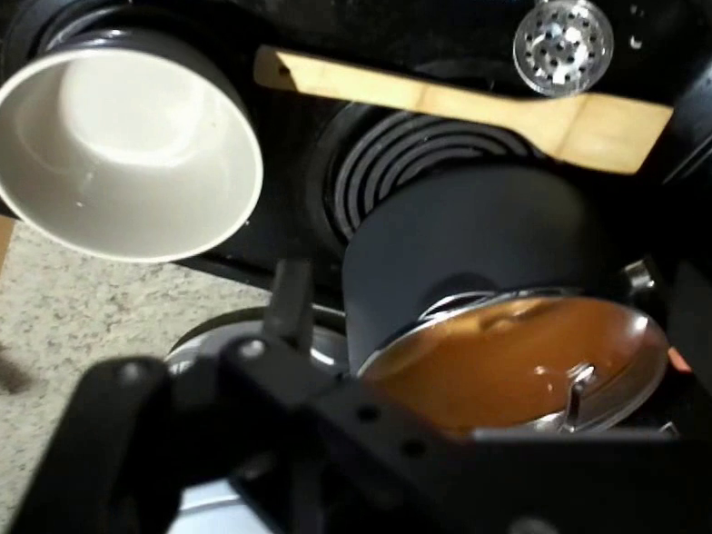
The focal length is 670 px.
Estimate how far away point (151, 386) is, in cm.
10.4
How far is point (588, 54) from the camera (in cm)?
44.9
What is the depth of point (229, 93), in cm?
37.4
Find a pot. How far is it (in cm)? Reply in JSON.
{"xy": [478, 234], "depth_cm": 43.5}
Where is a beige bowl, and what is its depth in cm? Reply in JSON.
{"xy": [123, 153], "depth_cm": 46.9}
